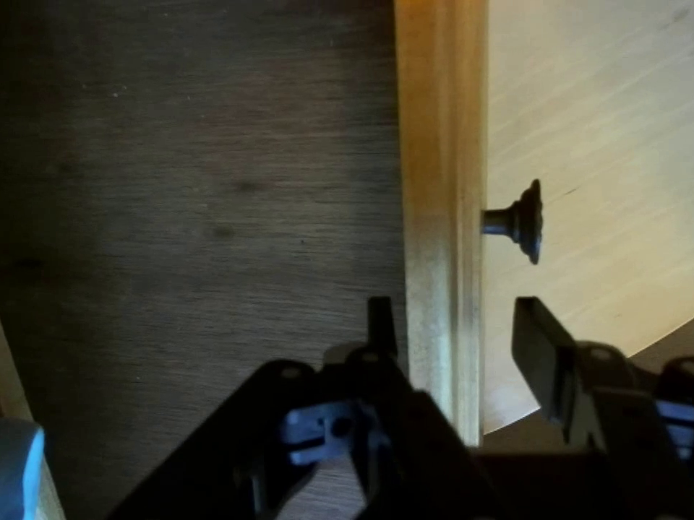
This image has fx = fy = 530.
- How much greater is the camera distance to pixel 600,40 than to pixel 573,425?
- 280 mm.
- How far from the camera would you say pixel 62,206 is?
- 285 mm.
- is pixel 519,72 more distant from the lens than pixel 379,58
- Yes.
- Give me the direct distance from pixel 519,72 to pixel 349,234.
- 253 mm.
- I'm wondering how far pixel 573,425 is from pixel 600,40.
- 373 mm.
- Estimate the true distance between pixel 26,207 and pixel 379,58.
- 208 mm.
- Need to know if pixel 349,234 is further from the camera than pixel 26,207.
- No.
